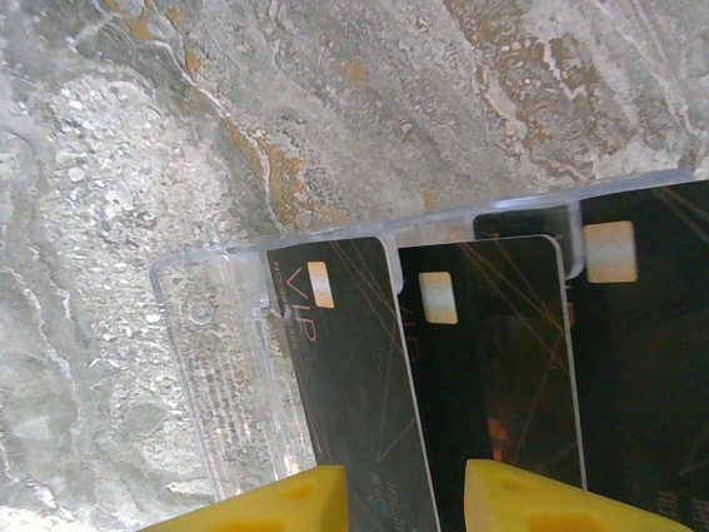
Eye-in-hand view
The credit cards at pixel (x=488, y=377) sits 26mm from the gripper's fingertips.
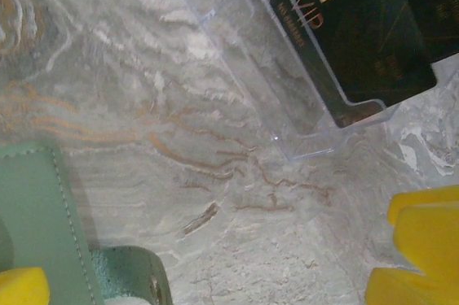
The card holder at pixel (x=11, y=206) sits 78mm from the gripper's fingertips.
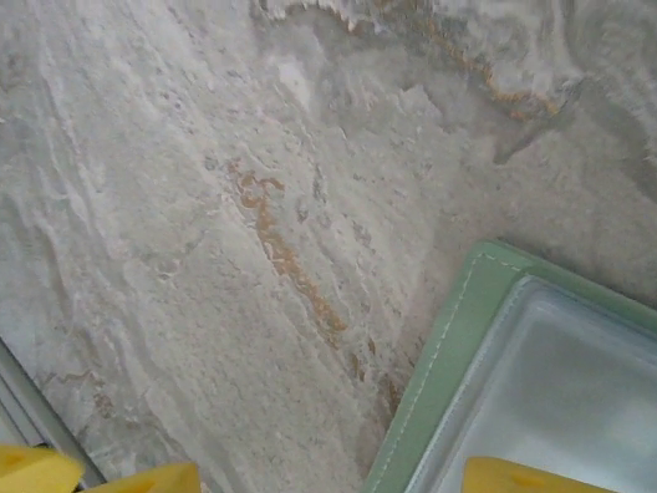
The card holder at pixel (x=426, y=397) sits 44mm from the gripper's fingertips.
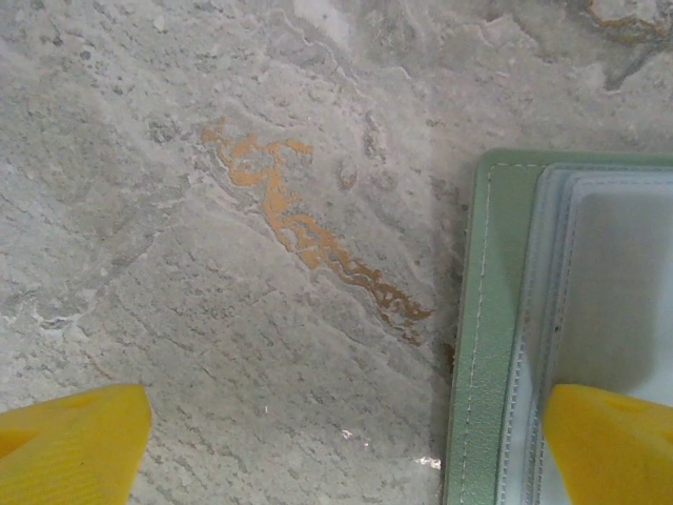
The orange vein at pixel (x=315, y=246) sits 38mm from the gripper's fingertips.
